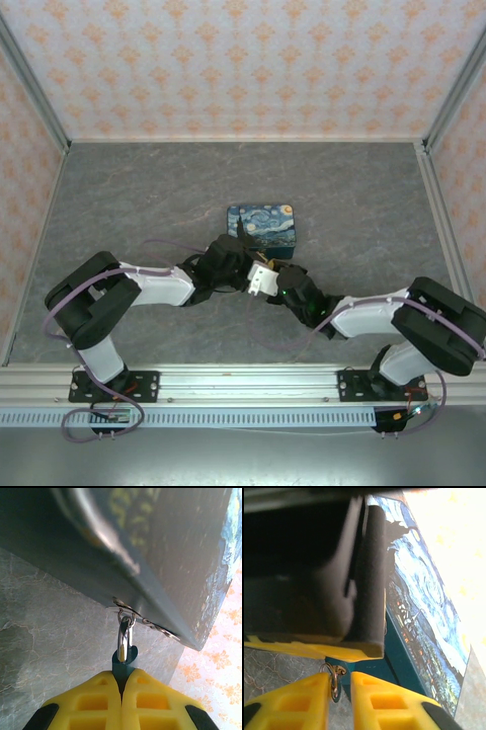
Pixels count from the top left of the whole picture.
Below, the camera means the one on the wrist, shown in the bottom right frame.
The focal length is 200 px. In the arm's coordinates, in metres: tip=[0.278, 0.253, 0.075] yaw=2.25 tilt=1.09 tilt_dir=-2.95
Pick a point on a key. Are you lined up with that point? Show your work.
Key: at (334, 685)
Where the gripper would land, going straight down: (336, 682)
Error right in the image ≈ -0.002 m
Error up in the image ≈ -0.002 m
Image right, in the arm's axes = (cos(yaw), sin(yaw)) = (cos(2.25), sin(2.25)) = (-0.628, 0.778)
Image up, in the arm's axes = (-sin(yaw), cos(yaw)) = (-0.778, -0.628)
Move = error right · image right + error up · image up = -0.002 · (-0.628, 0.778) + (-0.002) · (-0.778, -0.628) = (0.003, 0.000) m
New position = tip + move = (0.278, 0.253) + (0.003, 0.000) = (0.281, 0.253) m
Distance to move = √(0.003² + 0.000²) = 0.003 m
Lined up (within 0.02 m)? 0.003 < 0.02, so yes
